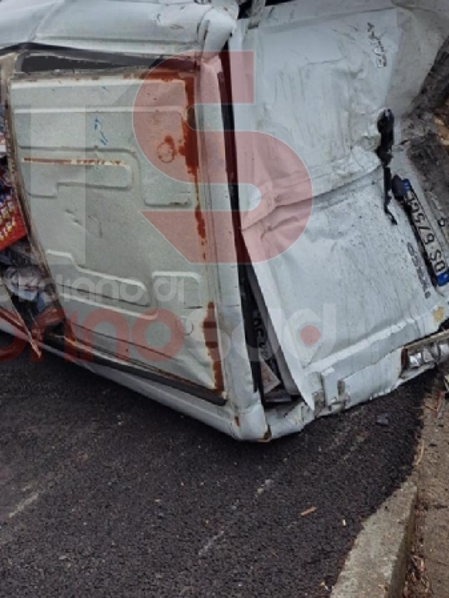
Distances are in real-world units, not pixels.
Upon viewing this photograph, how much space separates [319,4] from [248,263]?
115 centimetres

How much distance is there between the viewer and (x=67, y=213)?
3.24 m

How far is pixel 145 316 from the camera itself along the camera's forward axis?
10.5ft

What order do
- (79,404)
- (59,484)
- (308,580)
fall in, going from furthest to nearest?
(79,404)
(59,484)
(308,580)

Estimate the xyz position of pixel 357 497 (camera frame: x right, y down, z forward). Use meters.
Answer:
(0.45, 0.67, 3.12)

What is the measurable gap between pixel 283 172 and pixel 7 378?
172 centimetres

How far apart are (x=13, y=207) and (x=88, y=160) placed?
2.06 feet

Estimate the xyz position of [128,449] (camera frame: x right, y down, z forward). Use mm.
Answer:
(-380, 581, 3413)

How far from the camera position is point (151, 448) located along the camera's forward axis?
342 cm

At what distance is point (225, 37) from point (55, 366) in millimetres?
2075

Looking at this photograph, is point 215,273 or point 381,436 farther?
point 381,436

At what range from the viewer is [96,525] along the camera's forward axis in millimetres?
2958

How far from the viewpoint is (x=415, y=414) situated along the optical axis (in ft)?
12.2

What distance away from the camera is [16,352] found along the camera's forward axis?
4.30 meters

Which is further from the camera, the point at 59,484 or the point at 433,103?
the point at 433,103

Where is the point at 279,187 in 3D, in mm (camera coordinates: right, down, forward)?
(204, -424, 3232)

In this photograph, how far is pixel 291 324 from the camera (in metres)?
3.21

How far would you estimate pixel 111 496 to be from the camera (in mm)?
3120

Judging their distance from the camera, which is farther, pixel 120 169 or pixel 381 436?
pixel 381 436

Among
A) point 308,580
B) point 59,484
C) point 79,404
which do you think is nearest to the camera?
point 308,580

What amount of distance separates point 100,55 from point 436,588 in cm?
204

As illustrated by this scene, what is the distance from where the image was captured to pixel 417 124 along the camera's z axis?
426cm

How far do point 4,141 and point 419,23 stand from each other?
1.94 m
